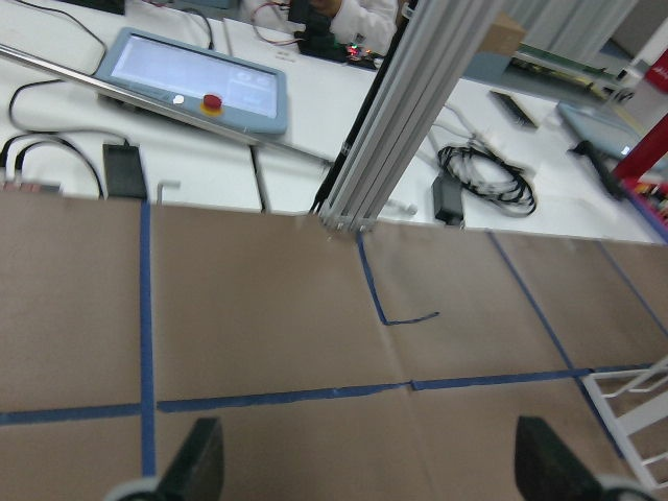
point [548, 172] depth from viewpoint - 112.7 cm
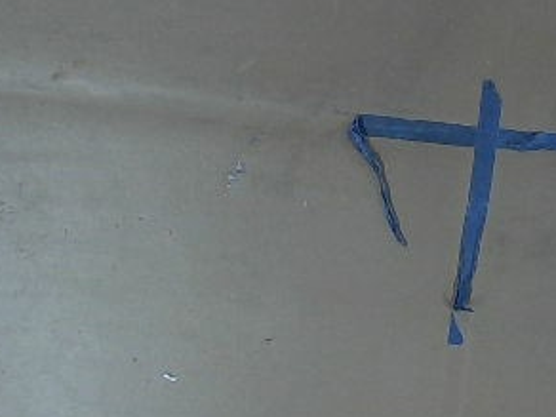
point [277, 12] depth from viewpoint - 42.7 cm
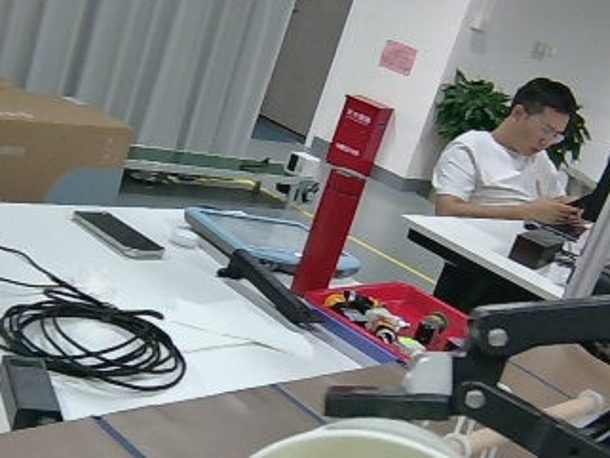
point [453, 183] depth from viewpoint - 296.4 cm
